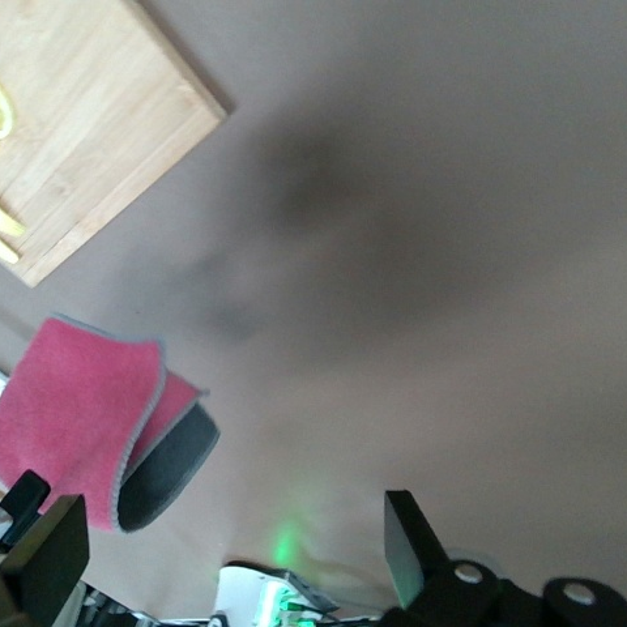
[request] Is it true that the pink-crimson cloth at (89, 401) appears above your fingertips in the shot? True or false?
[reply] True.
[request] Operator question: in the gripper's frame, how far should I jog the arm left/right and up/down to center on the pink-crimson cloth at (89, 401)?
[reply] It's 0.112 metres to the left and 0.020 metres down.
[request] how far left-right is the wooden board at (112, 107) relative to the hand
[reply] From here, 0.111 metres to the left.
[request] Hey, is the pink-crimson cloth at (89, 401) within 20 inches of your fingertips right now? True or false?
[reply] True.
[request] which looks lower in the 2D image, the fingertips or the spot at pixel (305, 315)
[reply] In the 2D image, the fingertips appear lower than the spot at pixel (305, 315).
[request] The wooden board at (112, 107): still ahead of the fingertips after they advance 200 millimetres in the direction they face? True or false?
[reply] True.
